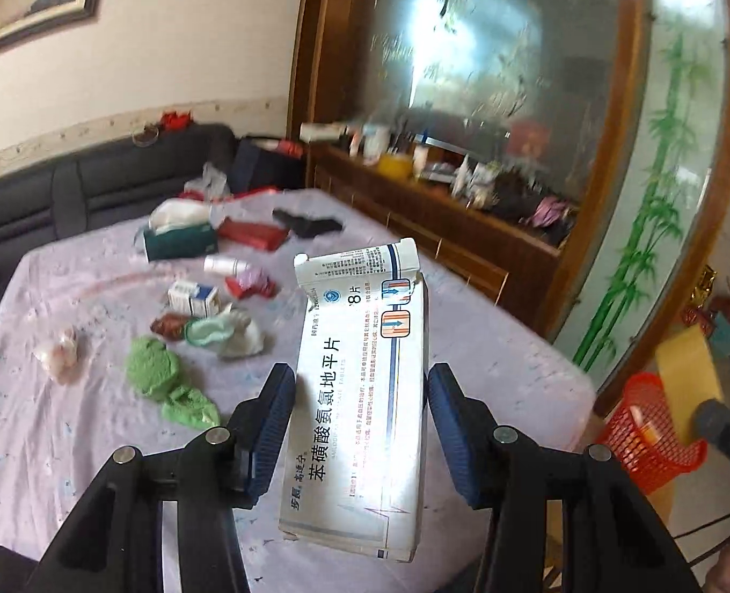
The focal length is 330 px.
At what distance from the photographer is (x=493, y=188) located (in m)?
0.757

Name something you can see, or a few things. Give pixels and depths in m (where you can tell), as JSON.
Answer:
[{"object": "white bottle", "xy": [225, 265], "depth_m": 0.543}, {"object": "dark sofa", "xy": [42, 197]}, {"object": "lilac flowered cloth", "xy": [69, 439]}, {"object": "wooden sideboard", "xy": [445, 229], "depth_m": 0.848}, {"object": "white medicine box", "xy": [359, 412], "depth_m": 0.103}, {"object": "green crumpled wad", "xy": [155, 374], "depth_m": 0.304}]

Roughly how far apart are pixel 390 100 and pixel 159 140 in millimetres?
1106

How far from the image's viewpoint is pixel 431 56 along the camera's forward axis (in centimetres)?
88.1

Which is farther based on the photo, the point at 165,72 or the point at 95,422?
the point at 165,72

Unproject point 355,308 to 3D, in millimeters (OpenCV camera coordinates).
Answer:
(-4, 5, 124)

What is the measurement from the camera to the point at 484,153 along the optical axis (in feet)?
2.834

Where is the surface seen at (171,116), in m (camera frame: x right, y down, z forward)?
(-0.998, -0.919, 1.298)

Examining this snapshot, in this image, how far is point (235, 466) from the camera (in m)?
0.066

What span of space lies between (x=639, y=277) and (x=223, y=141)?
1.757m

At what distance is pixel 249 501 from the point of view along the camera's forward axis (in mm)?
62

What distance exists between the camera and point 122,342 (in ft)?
1.258

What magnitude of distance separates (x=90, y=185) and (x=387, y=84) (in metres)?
1.404

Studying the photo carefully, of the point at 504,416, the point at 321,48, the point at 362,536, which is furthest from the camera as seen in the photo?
the point at 321,48

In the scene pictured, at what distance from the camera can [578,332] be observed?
764 millimetres

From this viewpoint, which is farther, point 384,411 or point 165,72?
point 165,72

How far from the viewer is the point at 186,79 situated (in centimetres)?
128.1

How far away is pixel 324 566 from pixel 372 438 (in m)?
0.226
